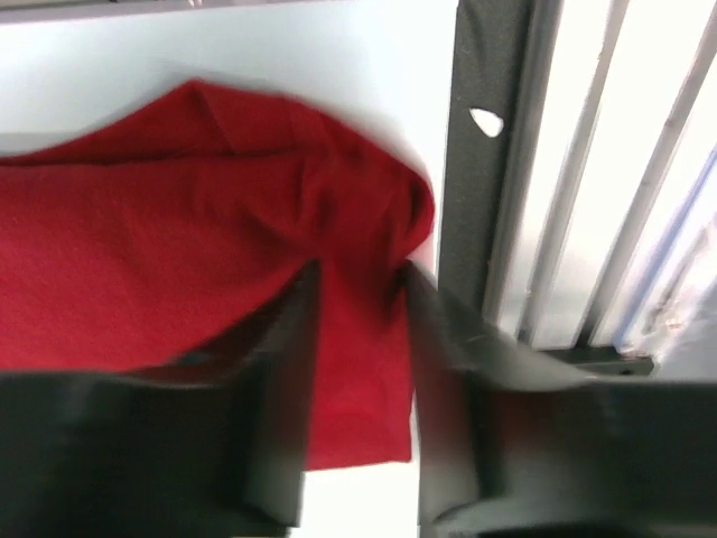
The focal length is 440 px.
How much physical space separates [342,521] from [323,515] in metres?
0.016

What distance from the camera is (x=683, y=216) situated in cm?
17.9

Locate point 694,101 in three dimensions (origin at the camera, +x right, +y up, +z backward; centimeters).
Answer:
(12.1, 6.1, -15.5)

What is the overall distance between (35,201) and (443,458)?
0.153m

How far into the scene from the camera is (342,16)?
143 mm

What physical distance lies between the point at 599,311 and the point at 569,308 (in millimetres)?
15

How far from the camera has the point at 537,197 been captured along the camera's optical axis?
0.176 meters

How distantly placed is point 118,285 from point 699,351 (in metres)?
0.268

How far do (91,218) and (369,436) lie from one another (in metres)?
0.147

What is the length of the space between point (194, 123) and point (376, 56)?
0.215ft

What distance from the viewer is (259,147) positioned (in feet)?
0.478

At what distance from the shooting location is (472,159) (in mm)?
174

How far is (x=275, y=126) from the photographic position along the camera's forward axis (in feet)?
0.468

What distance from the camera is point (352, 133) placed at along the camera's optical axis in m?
0.146

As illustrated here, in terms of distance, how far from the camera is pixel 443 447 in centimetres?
7.8

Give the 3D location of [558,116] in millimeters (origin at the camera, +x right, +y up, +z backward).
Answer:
(73, 56, -159)

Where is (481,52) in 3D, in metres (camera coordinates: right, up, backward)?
(0.044, 0.078, -0.155)

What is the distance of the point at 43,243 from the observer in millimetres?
152
